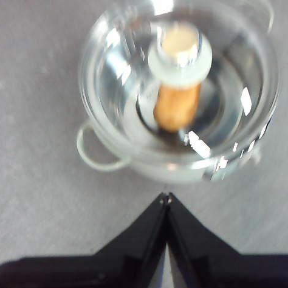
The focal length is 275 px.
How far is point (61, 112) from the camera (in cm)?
48.5
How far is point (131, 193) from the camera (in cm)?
44.4
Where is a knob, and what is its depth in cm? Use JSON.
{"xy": [180, 55], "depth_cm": 27.8}
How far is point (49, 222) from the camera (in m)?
0.441
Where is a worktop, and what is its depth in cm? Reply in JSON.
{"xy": [22, 121], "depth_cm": 48.5}
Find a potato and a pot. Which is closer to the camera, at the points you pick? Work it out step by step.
Potato: pixel (177, 106), depth ≈ 32.9 cm
Pot: pixel (111, 91), depth ≈ 37.5 cm
Comparison: 32.9 < 37.5
Closer: potato
